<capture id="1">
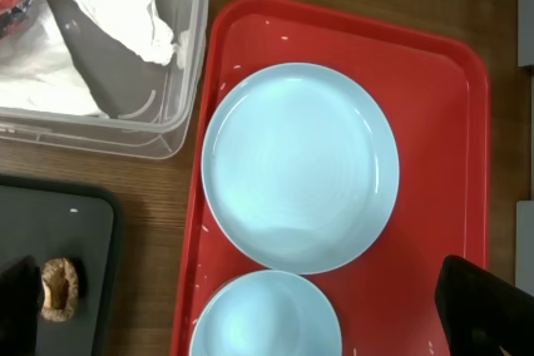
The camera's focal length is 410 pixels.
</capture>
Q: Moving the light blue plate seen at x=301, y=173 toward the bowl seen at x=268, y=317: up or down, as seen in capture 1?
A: Down.
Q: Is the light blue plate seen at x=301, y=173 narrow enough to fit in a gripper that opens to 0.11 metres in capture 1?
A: Nope.
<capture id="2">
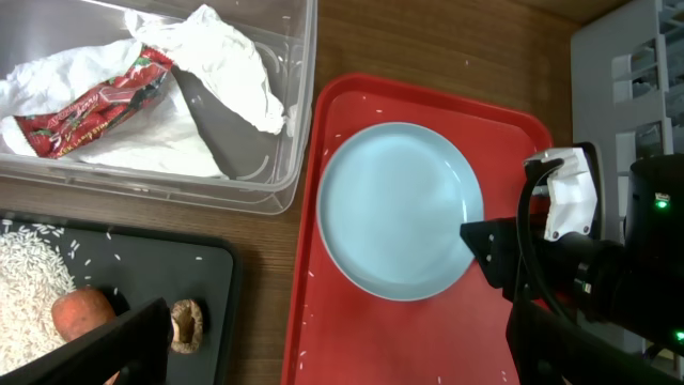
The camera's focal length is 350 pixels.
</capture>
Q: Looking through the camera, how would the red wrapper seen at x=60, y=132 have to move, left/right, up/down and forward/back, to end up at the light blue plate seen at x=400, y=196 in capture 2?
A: Right by 0.290 metres, down by 0.052 metres, forward by 0.101 metres.
